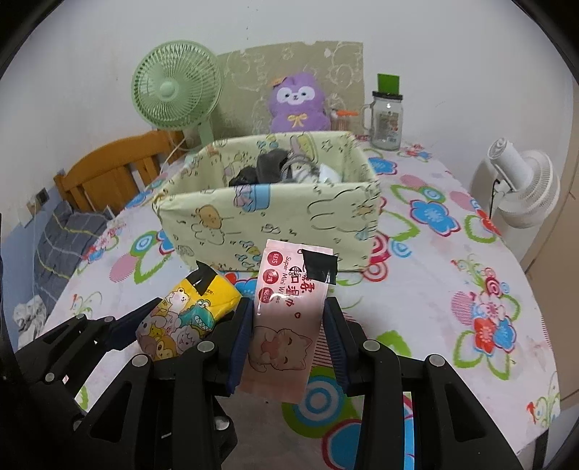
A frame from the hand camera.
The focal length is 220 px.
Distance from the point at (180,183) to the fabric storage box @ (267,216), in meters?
0.114
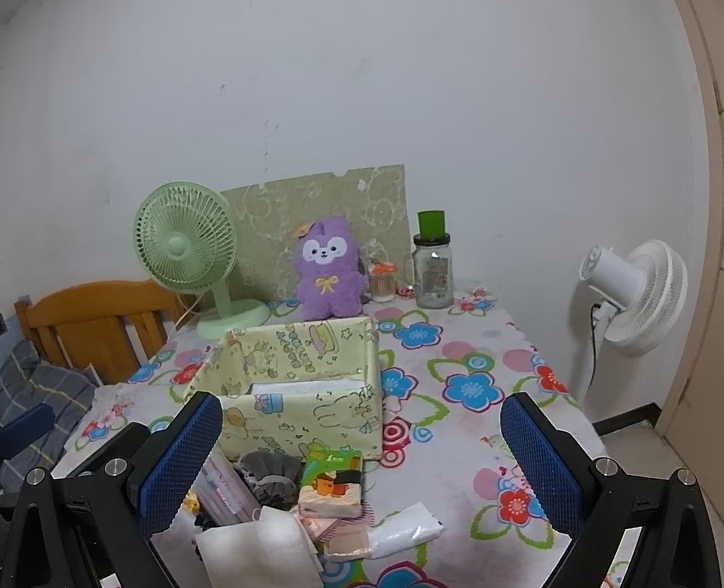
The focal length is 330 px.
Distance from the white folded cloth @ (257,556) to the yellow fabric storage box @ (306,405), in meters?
0.142
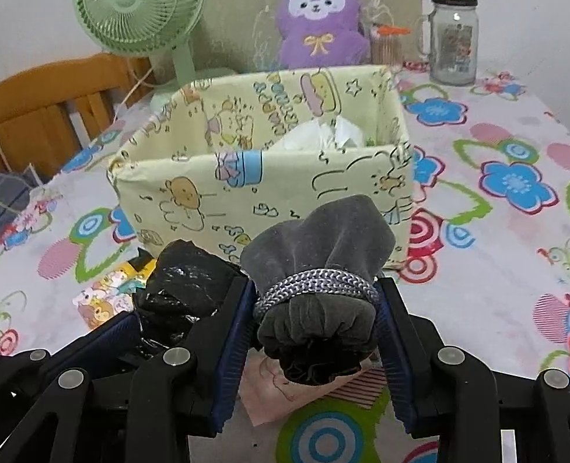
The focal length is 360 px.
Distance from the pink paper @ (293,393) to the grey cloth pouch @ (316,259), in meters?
0.105
